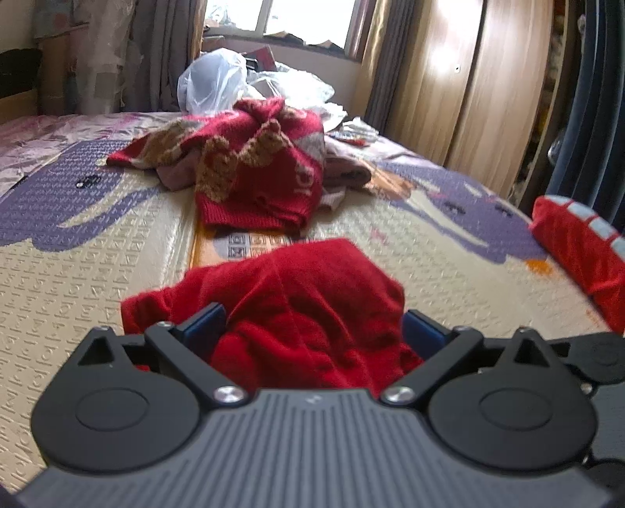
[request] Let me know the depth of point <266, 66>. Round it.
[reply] ~131 cm
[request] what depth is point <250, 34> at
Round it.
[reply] ~167 cm
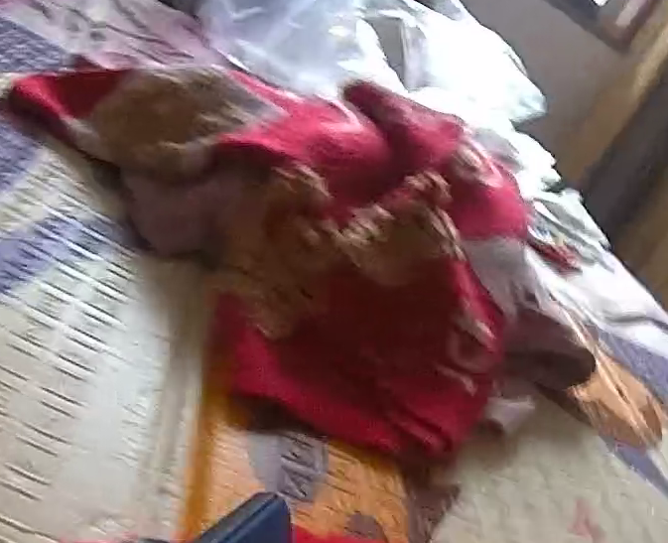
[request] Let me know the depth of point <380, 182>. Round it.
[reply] ~52 cm
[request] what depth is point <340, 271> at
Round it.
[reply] ~44 cm
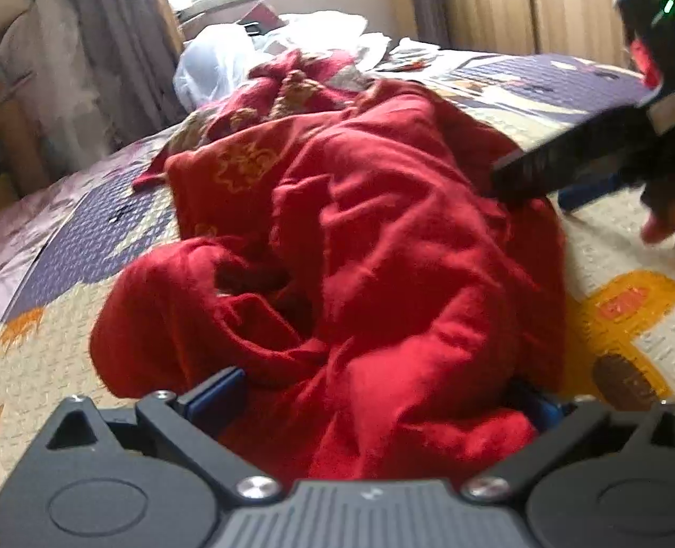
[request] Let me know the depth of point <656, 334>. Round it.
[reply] ~16 cm
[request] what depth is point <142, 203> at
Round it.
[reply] ~55 cm
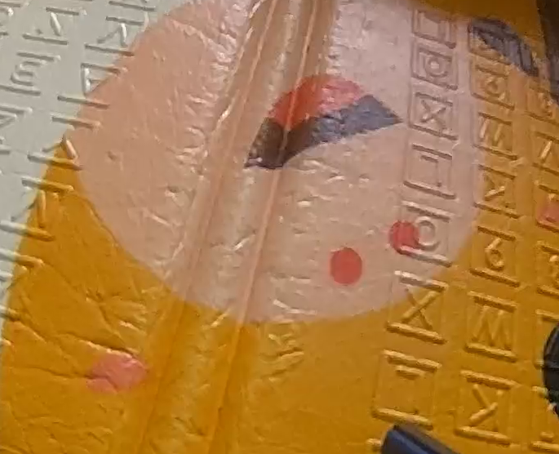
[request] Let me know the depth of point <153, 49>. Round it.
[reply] ~21 cm
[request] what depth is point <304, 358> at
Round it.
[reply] ~17 cm
